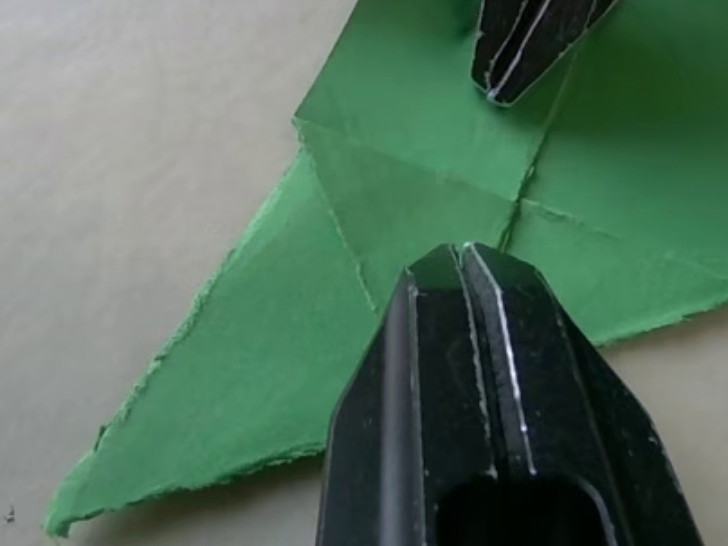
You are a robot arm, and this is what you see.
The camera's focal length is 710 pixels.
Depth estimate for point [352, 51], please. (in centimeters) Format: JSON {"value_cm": 12.5}
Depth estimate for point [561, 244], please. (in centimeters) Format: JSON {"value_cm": 10.7}
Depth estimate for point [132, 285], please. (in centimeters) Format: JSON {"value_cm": 10.5}
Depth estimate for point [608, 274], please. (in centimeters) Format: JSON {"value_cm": 10.5}
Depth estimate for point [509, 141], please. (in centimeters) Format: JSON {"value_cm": 11.6}
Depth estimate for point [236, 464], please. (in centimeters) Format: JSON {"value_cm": 9.3}
